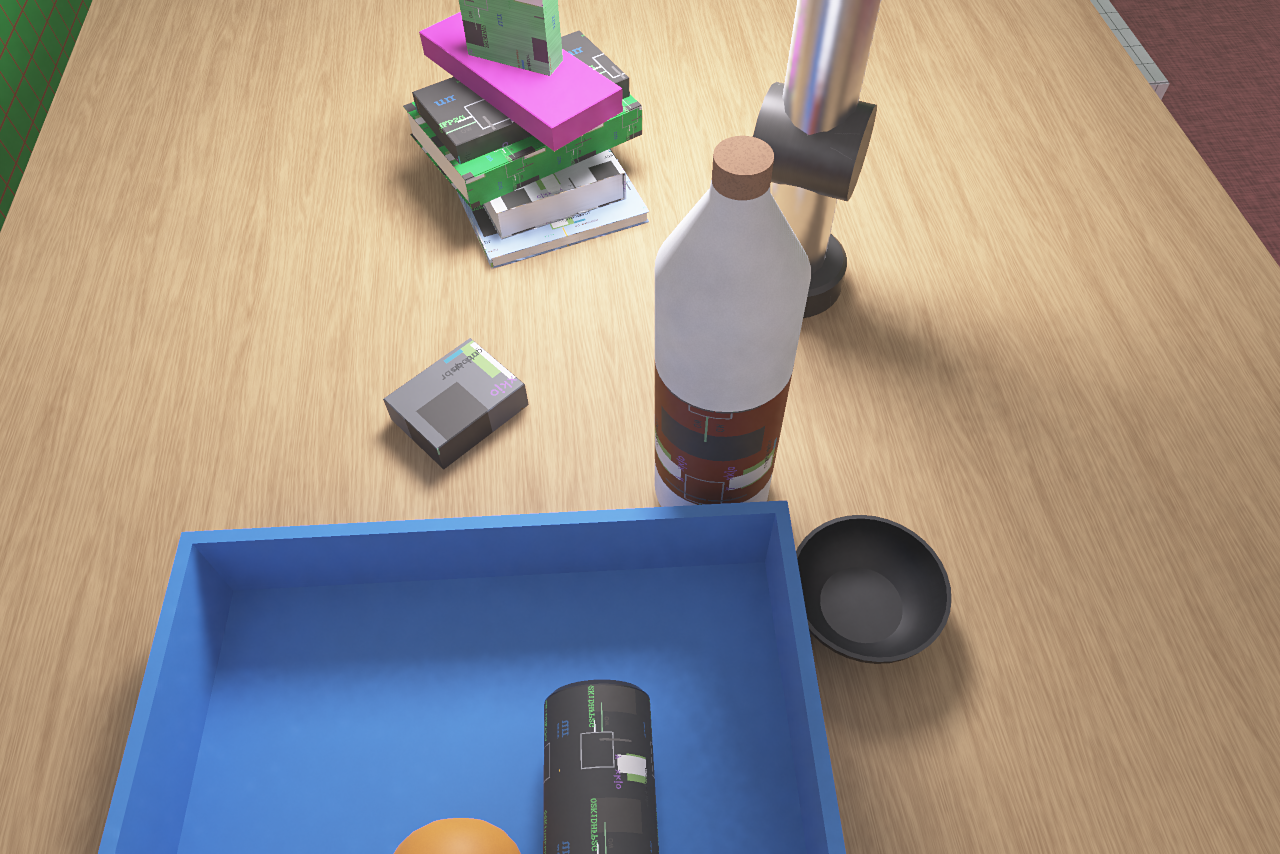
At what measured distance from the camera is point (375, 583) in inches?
26.21

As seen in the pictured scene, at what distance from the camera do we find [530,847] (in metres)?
0.564

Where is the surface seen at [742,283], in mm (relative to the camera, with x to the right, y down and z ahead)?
(54, -75, 487)

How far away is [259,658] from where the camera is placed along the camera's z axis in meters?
0.635

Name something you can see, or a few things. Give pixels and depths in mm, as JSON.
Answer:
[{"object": "bowl", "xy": [872, 589], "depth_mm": 657}]

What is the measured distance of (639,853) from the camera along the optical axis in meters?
0.508

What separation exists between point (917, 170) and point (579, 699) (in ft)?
2.083

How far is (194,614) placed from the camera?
0.603 metres

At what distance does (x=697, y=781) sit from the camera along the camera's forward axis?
585 millimetres

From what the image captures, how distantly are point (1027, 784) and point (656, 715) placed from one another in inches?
9.33

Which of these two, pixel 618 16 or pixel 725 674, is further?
pixel 618 16

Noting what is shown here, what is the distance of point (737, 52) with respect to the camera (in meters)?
1.034

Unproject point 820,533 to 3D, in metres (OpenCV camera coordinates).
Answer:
(0.127, 0.075, 0.652)

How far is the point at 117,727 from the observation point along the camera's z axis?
61.2 centimetres

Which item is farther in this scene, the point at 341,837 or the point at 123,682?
the point at 123,682

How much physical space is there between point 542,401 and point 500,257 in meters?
0.163

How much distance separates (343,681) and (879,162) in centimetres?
68.6

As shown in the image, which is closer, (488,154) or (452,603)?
(452,603)
